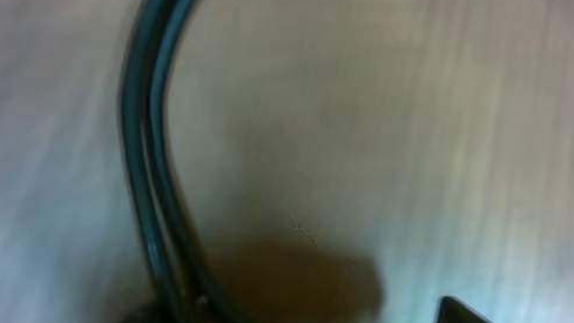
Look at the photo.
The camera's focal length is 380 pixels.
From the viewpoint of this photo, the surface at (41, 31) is 102 mm away.
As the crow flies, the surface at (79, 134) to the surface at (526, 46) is 136 mm.
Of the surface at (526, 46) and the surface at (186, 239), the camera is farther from the surface at (526, 46).
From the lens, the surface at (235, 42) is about 108 mm away.
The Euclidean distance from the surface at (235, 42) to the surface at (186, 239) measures 55 mm.
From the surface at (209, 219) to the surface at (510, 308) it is 94 mm.
